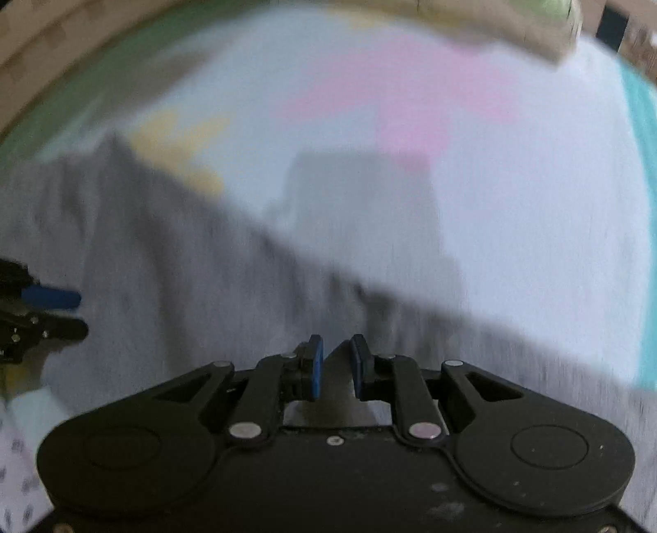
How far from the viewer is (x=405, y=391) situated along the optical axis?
7.2cm

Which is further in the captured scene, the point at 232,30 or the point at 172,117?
the point at 232,30

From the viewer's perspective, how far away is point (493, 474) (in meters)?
0.041

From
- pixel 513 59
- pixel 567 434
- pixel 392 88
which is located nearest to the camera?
pixel 567 434

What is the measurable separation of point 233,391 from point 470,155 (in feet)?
0.708

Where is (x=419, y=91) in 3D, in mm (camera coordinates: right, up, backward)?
(78, 168, -245)

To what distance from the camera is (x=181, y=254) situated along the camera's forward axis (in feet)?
0.565

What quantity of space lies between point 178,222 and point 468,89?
29.1cm

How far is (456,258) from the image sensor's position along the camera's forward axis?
0.538ft

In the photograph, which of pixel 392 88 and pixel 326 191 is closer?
pixel 326 191

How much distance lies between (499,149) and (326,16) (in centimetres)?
38.7

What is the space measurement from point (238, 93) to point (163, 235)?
177 millimetres

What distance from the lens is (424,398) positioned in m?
0.068

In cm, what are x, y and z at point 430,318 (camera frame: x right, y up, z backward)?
(4.8, -2.5, -14.8)

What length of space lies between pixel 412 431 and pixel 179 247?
6.80 inches

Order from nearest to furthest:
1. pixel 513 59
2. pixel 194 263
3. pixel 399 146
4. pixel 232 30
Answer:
pixel 194 263 → pixel 399 146 → pixel 513 59 → pixel 232 30

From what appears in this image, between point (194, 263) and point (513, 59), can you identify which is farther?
point (513, 59)

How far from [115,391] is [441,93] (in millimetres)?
351

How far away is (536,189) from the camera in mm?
185

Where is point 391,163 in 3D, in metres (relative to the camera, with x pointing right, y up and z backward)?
(0.038, 0.074, -0.200)

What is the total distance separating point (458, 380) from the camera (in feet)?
0.248

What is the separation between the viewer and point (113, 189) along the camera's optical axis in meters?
0.211

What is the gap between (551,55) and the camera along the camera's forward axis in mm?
312
